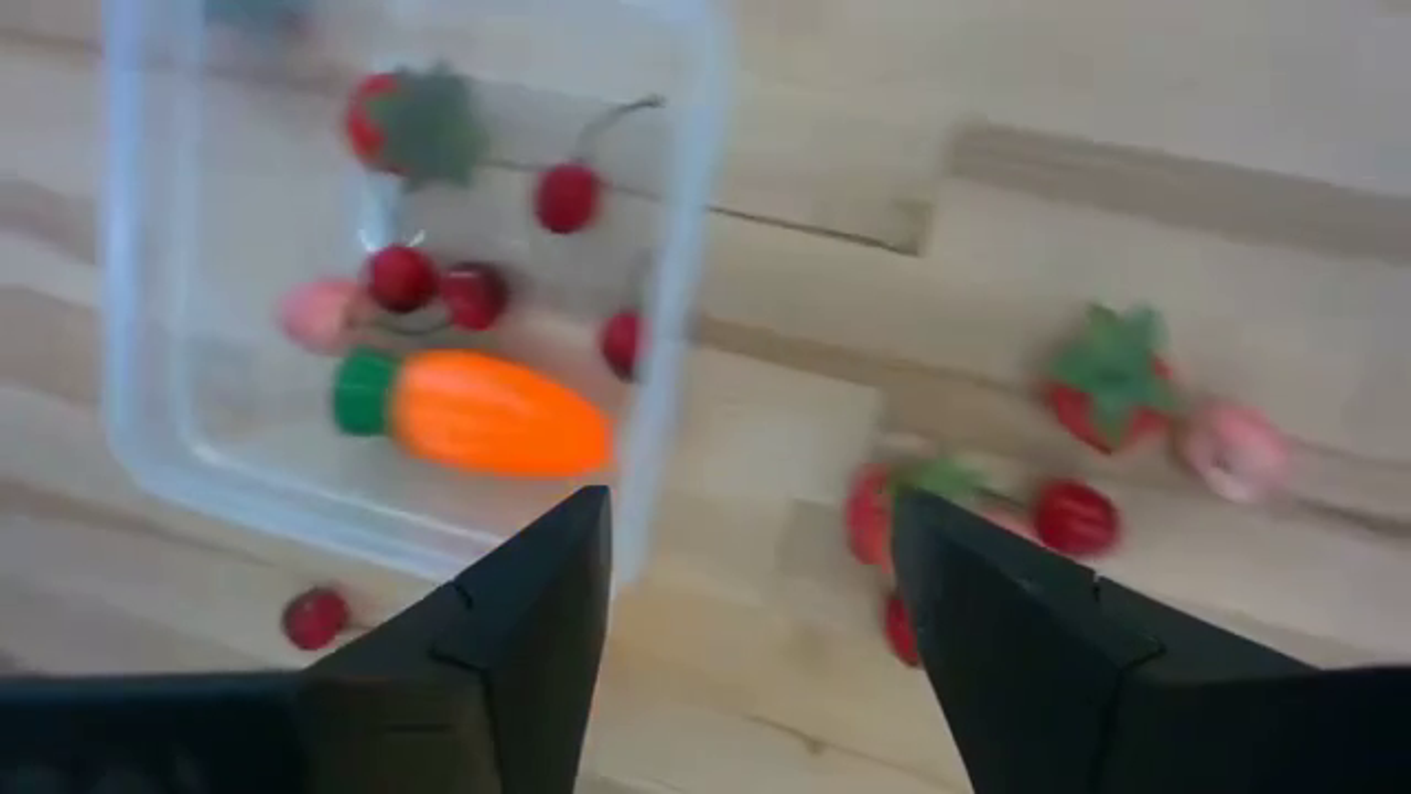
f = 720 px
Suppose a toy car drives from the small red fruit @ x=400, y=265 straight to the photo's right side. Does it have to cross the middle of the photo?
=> yes
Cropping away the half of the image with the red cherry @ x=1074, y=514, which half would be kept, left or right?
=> left
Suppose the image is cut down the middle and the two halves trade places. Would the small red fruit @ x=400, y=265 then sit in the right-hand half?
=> yes
